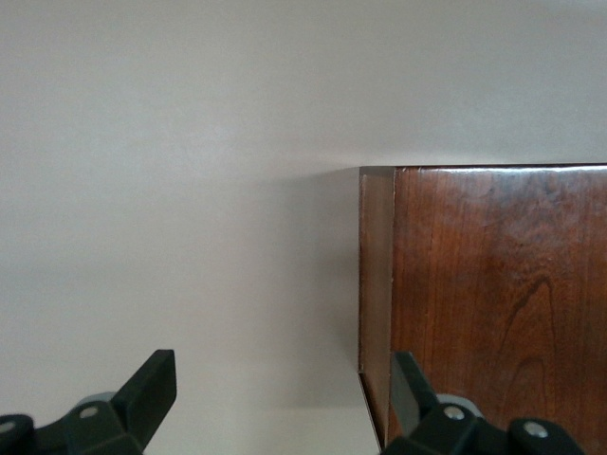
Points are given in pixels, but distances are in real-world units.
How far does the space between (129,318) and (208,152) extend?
0.302m

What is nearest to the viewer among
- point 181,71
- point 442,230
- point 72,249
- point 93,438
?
point 93,438

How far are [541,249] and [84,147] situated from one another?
0.621 metres

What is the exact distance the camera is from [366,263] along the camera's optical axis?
52.1 centimetres

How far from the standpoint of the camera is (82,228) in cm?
57.4

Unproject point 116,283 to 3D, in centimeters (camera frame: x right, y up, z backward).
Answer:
(-30.7, -8.4, -59.0)

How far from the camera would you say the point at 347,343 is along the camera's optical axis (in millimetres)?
613

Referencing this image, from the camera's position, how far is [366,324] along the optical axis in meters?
0.533

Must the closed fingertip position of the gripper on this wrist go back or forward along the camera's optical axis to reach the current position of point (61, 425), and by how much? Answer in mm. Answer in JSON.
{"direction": "back", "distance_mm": 60}

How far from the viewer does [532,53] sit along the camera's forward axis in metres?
0.543

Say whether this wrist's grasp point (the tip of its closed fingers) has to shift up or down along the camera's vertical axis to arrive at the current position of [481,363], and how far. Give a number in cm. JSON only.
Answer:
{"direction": "down", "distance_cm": 8.0}

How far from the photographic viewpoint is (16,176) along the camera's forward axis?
559 millimetres

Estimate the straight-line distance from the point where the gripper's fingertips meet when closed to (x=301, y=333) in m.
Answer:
0.456

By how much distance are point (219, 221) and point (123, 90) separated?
0.239 meters

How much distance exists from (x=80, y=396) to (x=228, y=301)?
1.012 feet

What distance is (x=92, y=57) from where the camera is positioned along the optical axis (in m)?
0.533

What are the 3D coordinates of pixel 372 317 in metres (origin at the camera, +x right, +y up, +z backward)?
(0.087, -0.113, -0.487)

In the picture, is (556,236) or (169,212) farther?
(169,212)

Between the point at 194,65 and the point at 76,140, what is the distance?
213 mm

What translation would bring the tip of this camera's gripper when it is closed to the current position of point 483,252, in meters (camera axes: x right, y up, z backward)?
(0.190, 0.041, -0.207)

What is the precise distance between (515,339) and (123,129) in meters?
0.589

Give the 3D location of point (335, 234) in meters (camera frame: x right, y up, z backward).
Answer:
(0.045, -0.005, -0.582)

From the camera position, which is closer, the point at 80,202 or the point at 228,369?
the point at 80,202

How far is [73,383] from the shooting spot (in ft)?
2.023

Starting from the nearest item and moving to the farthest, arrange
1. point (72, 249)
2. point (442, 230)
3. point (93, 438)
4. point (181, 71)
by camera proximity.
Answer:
1. point (93, 438)
2. point (442, 230)
3. point (181, 71)
4. point (72, 249)

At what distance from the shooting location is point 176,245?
58.1 cm

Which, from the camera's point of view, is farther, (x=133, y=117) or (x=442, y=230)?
(x=133, y=117)
